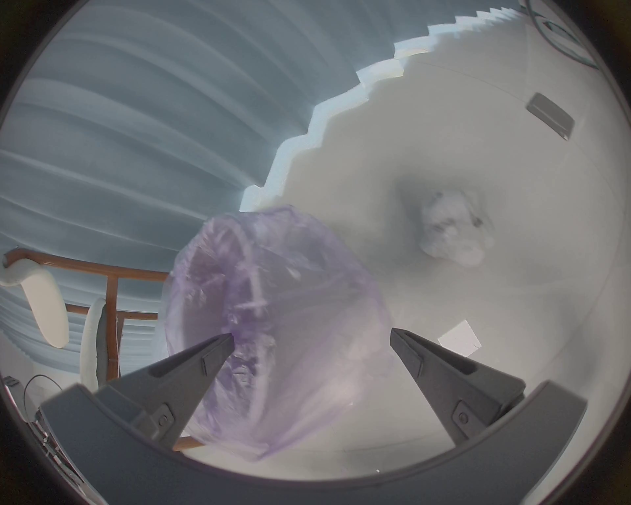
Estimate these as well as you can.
Which lies at the greater depth: the surface at <312, 101> or the surface at <246, 190>?
Answer: surface at <246, 190>
The surface at <199, 125> — depth? (in millimeters) Just the number.
Answer: 315
Measure the surface at <427, 202> to the surface at <435, 259>, straight line. (in millimeters) Just the number.
Answer: 90
